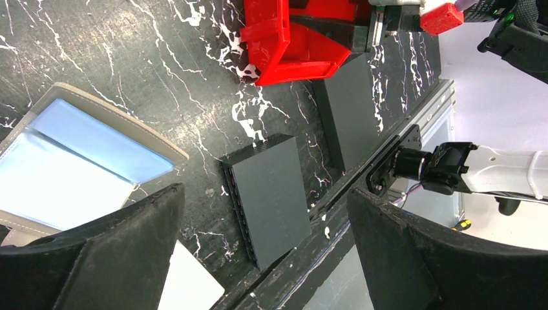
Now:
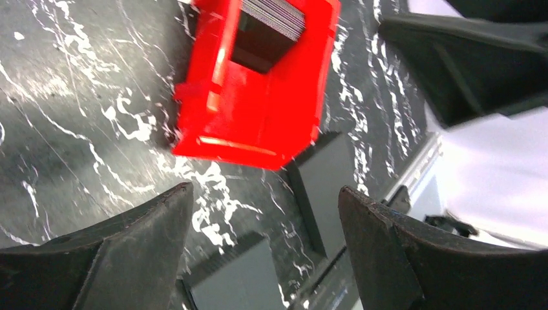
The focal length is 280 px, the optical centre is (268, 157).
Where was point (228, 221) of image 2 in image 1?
[260, 118]
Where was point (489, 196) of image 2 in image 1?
[498, 143]
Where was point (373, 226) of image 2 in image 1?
on the gripper
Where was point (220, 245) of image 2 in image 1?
[253, 138]
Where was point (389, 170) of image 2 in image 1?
[403, 106]
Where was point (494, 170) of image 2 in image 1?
[505, 115]
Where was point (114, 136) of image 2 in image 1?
[171, 17]
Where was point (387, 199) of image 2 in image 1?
[400, 135]
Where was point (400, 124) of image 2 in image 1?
[415, 62]
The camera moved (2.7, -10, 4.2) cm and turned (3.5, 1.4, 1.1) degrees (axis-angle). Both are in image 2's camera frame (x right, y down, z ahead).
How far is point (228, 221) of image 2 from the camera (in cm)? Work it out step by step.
In image 1: (260, 118)
Lens distortion: small
With the camera's turn undone = (260, 118) rotated by (-3.5, -1.4, -1.1) degrees = (253, 136)
Shift in y = 136 - 221 = -85 px
Pixels from centre = 136 - 157 = -21 px
Depth = (focal length × move down - pixels from centre × move ahead) / shift = (280 × (-10) - (-21) × 4.2) / (-85) = (-2800 - (-88.2)) / (-85) = -2711.8 / (-85) = 31.9 cm
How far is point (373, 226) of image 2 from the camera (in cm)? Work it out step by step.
In image 1: it moves with the camera, so can't triangulate
Depth by eye ≈ 10.1 cm
